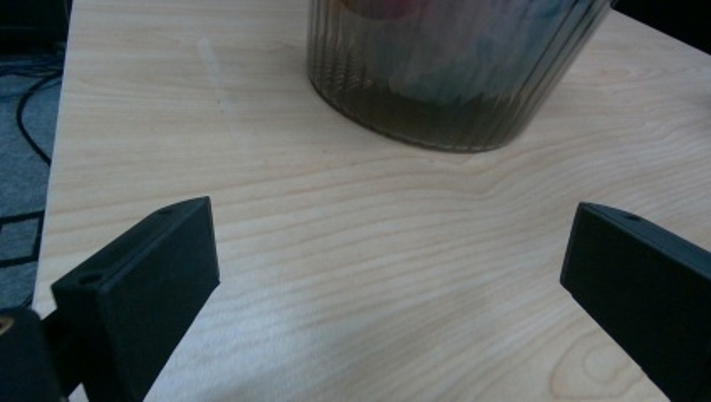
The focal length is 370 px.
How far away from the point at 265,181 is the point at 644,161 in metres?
0.272

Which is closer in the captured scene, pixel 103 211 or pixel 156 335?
pixel 156 335

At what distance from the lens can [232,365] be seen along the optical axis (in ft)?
0.380

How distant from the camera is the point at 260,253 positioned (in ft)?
0.483

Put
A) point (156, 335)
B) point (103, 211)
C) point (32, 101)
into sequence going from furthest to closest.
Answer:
1. point (32, 101)
2. point (103, 211)
3. point (156, 335)

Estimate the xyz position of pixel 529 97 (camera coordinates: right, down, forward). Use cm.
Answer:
(10.2, -6.1, 21.4)

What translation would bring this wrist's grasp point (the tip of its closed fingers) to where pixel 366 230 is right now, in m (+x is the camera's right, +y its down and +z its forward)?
(-0.005, 0.006, 0.053)

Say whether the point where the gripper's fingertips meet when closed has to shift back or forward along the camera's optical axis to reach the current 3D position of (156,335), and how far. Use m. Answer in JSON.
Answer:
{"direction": "back", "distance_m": 0.046}

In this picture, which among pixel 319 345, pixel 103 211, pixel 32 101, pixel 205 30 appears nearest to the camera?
pixel 319 345

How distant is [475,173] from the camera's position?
8.43 inches

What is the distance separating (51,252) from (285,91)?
0.154m

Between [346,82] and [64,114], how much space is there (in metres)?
0.147

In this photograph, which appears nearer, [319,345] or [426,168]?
[319,345]

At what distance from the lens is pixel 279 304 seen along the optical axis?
13.4 centimetres

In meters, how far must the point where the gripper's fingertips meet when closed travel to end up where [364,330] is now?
0.044

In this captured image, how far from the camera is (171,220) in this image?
75 mm

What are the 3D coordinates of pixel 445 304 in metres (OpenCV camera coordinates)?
(0.036, 0.041, 0.147)

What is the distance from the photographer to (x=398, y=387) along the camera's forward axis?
12.1cm

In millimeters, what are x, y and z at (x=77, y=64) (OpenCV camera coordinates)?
(-164, -81, 213)

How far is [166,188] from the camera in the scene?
0.530 feet

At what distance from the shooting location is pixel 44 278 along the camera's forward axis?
123mm

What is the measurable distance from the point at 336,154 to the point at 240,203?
0.201ft

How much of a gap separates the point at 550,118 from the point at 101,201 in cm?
30.0

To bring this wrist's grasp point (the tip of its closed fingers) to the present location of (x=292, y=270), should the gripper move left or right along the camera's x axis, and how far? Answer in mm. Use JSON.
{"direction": "left", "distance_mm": 35}

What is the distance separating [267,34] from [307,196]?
0.601 feet

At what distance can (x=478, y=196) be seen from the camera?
0.199m

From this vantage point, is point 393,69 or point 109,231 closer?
point 109,231
